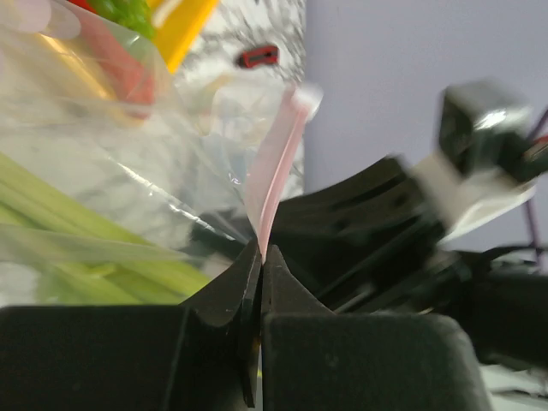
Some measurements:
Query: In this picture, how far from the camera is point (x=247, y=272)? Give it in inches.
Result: 4.1
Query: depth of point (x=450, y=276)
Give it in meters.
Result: 0.197
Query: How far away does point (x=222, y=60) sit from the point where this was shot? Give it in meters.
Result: 0.537
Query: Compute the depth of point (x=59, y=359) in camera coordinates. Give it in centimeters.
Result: 3.1
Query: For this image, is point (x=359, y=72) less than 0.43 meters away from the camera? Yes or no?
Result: no
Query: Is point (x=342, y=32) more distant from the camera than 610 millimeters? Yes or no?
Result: yes
